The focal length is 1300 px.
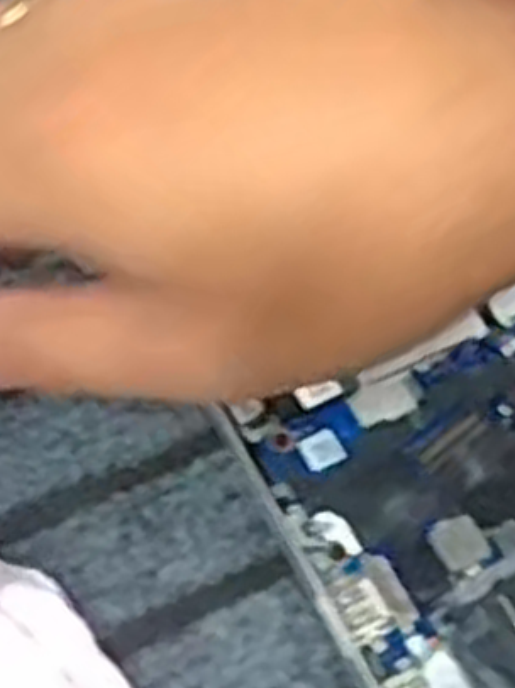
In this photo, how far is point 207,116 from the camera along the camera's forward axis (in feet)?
0.659

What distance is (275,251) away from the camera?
0.207 meters

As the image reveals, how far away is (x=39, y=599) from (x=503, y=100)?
0.508ft

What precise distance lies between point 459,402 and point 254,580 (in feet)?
0.207

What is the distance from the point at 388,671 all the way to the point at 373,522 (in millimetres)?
33

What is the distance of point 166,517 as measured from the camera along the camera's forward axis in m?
0.309

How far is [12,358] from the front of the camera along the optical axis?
0.790 feet

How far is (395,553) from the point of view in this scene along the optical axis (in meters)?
0.290

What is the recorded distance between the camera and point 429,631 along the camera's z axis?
0.281 meters

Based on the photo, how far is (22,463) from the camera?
1.036ft

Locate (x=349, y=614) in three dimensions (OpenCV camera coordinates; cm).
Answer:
(2.0, 5.7, 28.5)

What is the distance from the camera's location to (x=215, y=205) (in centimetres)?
20.4

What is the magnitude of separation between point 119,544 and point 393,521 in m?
0.064

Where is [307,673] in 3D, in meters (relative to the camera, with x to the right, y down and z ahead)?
(0.011, 0.072, 0.292)

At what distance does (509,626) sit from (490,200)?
0.115 meters

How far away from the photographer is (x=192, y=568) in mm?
304

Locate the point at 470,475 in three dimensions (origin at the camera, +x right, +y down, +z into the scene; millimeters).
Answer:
(48, 29, 301)

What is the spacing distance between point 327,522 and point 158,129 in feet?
0.403
